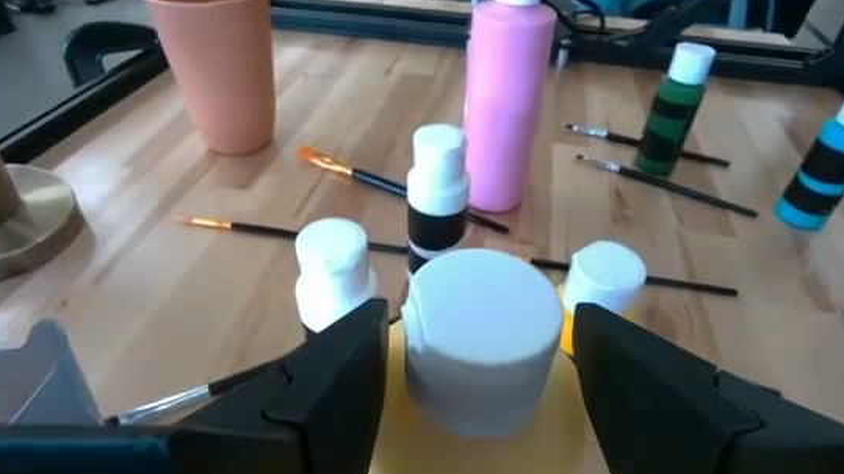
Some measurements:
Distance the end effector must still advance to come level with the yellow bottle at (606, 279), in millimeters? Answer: 71 millimeters
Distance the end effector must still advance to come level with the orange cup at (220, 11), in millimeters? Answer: 266 millimeters
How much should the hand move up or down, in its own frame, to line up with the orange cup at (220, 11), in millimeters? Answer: Up 87 millimeters
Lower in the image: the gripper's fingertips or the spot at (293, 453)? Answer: The spot at (293, 453)
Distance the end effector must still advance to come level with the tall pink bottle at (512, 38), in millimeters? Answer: 211 millimeters
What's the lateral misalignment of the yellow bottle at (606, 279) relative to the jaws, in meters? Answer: Right 0.051 meters
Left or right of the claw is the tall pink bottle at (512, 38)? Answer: Right
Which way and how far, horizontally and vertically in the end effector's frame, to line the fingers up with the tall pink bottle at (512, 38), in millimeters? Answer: Right 32 millimeters, up 68 millimeters
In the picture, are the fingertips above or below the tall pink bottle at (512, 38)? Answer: Below
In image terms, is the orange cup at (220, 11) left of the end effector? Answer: Yes
